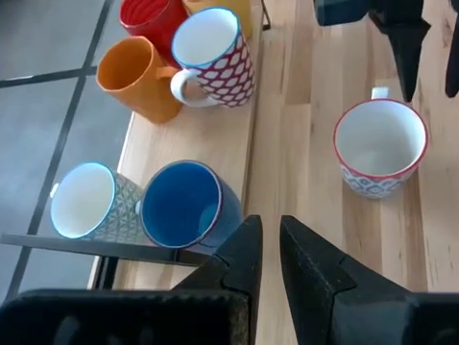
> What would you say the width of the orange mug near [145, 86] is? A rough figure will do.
8 cm
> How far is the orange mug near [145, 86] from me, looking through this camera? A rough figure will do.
39 cm
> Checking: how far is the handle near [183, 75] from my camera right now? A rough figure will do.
35 cm
